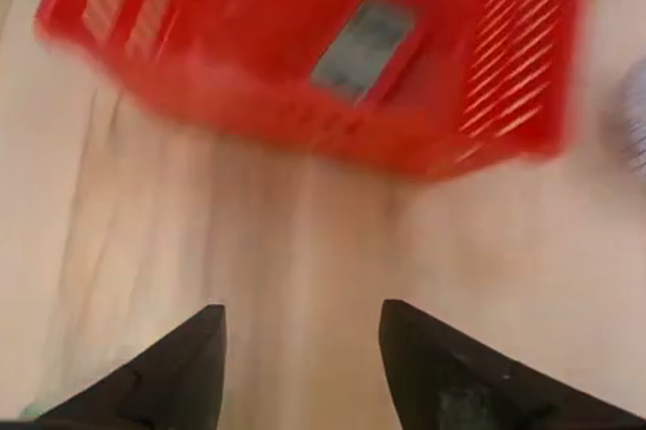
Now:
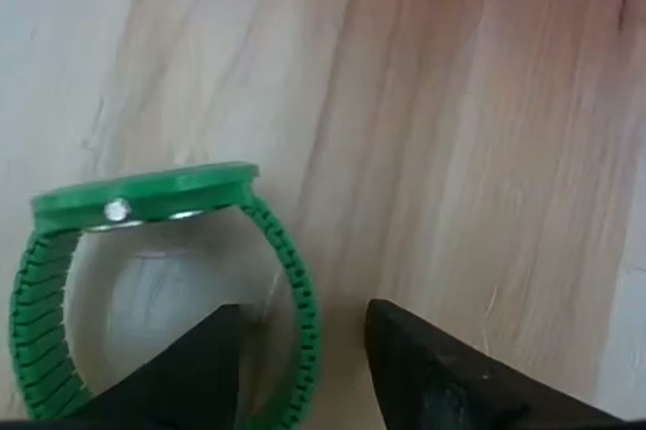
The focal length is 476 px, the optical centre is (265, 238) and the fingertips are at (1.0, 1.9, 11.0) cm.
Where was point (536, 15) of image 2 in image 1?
[332, 216]
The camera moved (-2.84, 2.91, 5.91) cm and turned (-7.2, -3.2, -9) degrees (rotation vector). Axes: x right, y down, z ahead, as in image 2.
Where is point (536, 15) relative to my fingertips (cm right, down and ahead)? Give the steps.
In image 1: (332, 216)
Lens distortion: small
Corrected for the turn = (332, 216) rotated by (7.2, 3.2, 9) degrees = (368, 168)
Shift in x = 368 - 536 = -168 px
Pixels from centre = 368 - 265 = 103 px
Depth = (focal length × move right - pixels from centre × move ahead) / shift = (476 × (-2.84) - 103 × 5.91) / (-168) = (-1351.84 - 608.73) / (-168) = -1960.57 / (-168) = 11.7 cm
Right of the camera ≈ 6.8 cm
Down from the camera ≈ -5.6 cm
From the fingertips = (right, down, depth) - fingertips = (6.8, -5.6, 11.7) - (1.0, 1.9, 11.0) = (5.8, -7.5, 0.7) cm
Is that point where the fingertips would close? no
